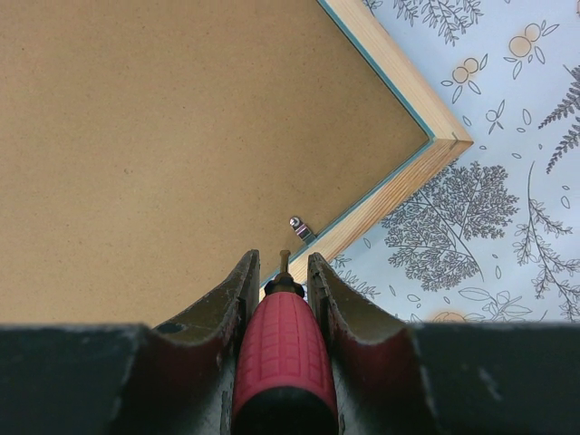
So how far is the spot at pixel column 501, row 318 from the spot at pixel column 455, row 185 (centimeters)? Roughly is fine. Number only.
10

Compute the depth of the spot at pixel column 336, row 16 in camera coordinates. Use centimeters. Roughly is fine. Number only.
19

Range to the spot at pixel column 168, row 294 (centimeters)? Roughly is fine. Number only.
24

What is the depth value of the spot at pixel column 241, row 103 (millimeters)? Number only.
213

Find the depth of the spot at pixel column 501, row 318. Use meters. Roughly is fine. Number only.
0.24

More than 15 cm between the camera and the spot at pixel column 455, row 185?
yes

